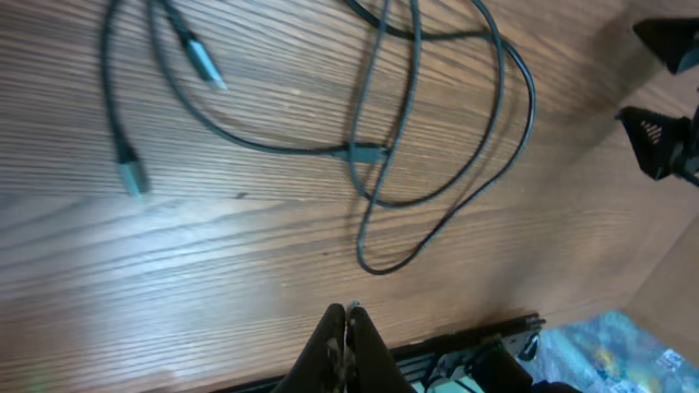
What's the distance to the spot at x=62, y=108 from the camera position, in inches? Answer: 6.8
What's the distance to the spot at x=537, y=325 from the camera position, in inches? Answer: 22.4
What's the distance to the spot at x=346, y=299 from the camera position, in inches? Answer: 13.7
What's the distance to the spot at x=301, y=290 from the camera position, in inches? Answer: 12.3
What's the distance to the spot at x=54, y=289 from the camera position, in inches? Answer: 8.5
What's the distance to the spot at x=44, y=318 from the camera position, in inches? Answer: 8.7
